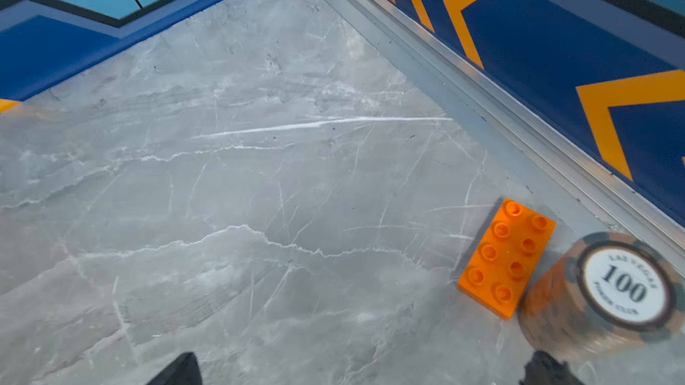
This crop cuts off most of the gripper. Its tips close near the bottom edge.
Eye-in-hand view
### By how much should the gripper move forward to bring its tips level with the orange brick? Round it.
0.10m.

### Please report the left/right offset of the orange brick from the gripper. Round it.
0.08m to the right.

